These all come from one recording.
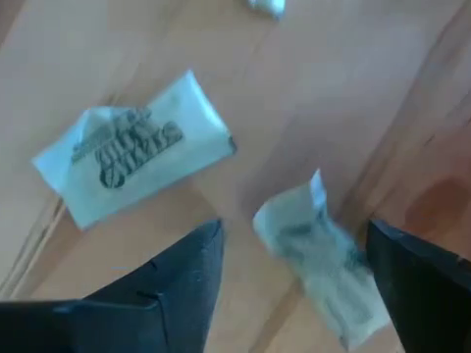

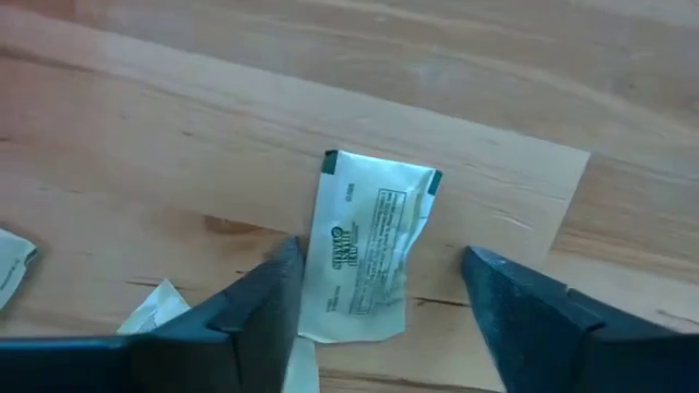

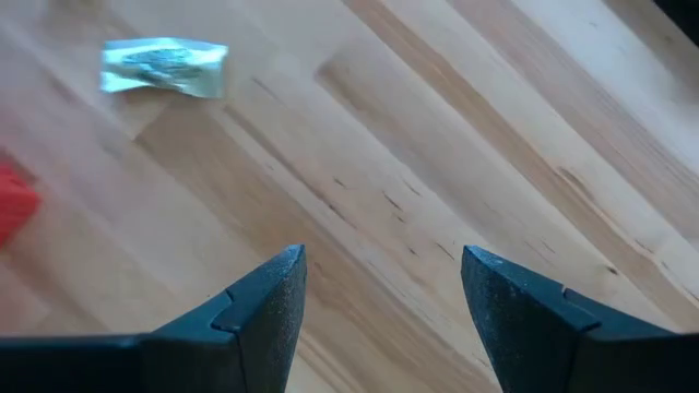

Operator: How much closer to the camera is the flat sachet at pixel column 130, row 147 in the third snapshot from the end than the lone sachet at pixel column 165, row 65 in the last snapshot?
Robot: 8.3 centimeters
